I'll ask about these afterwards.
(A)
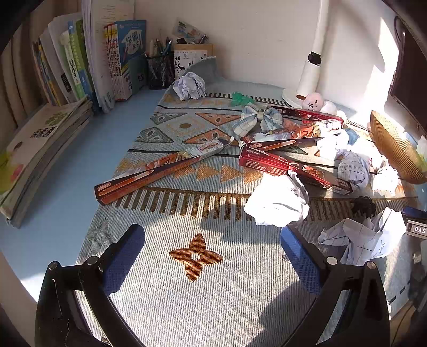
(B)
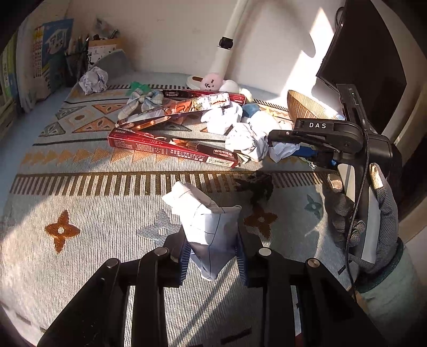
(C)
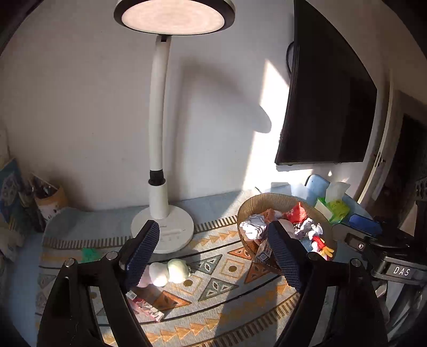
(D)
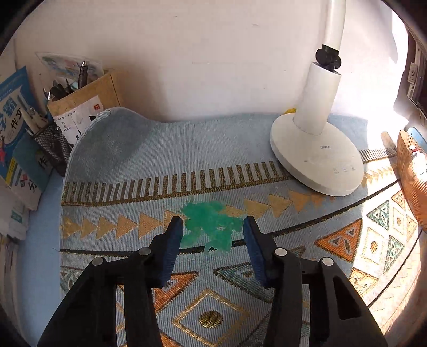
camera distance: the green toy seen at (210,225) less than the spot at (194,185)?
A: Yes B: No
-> A
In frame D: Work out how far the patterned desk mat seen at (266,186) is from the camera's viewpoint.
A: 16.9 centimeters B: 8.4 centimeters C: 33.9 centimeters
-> A
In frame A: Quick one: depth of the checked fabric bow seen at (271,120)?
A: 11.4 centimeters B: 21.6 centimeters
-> B
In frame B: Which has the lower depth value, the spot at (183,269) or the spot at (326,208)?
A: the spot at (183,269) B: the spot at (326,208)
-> A
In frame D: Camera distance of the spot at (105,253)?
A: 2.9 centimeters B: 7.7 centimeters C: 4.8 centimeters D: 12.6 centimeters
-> D
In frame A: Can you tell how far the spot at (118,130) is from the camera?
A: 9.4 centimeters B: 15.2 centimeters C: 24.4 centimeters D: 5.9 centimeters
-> C
